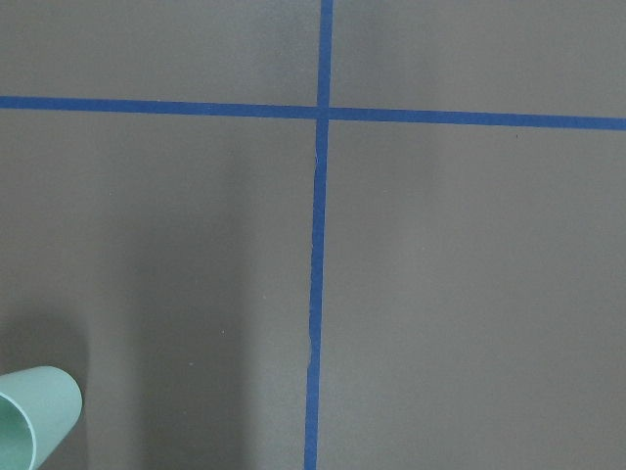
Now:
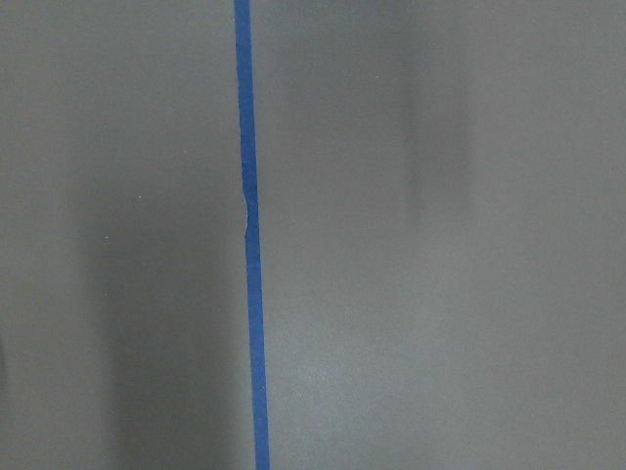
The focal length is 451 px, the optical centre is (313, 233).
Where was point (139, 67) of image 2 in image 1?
[233, 226]
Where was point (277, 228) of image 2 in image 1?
[334, 364]
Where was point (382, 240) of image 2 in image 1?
[421, 379]
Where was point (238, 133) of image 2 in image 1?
[308, 284]
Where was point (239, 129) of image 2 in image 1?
[309, 281]
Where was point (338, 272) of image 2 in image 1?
[383, 405]
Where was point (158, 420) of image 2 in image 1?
out of view
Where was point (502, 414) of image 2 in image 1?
out of view
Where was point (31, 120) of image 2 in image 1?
[139, 263]
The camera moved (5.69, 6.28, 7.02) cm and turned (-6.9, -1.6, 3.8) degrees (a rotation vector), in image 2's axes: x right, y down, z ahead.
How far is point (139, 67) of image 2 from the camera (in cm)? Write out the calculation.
Match in image 1: (233, 226)
Lens distortion: small
Without the rotation = (233, 226) rotated by (6.9, 1.6, -3.8) degrees = (243, 176)
Disparity in y = 176 − 67 = 109 px
Pixels from centre = 176 − 233 = -57 px
Depth = (focal length × move down − pixels from centre × move ahead) / disparity = (451 × 6.28 − (-57) × 7.02) / 109 = (2832.28 − (-400.14)) / 109 = 3232.42 / 109 = 29.7 cm
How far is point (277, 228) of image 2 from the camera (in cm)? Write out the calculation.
Match in image 1: (334, 364)
Lens distortion: small
Without the rotation = (334, 364) rotated by (6.9, 1.6, -3.8) degrees = (353, 305)
Disparity in y = 305 − 228 = 77 px
Pixels from centre = 305 − 233 = 72 px
Depth = (focal length × move down − pixels from centre × move ahead) / disparity = (451 × 6.28 − 72 × 7.02) / 77 = (2832.28 − 505.44) / 77 = 2326.84 / 77 = 30.2 cm
